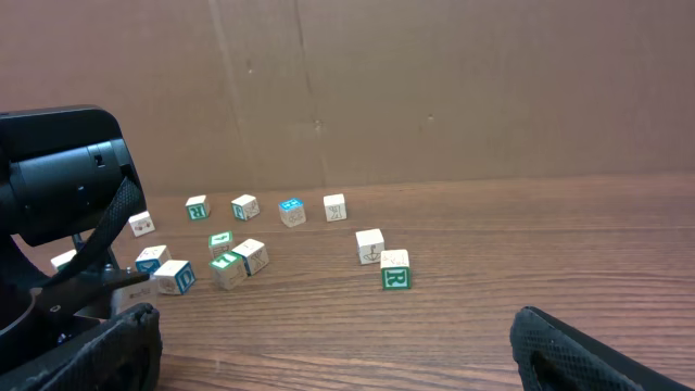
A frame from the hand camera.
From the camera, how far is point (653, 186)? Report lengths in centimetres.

around 51cm

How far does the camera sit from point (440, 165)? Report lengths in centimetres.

around 61cm

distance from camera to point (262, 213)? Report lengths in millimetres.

around 597mm

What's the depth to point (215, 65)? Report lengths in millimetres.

around 612mm

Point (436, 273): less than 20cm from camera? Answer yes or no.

no

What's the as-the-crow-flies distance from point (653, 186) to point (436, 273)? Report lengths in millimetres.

around 378mm

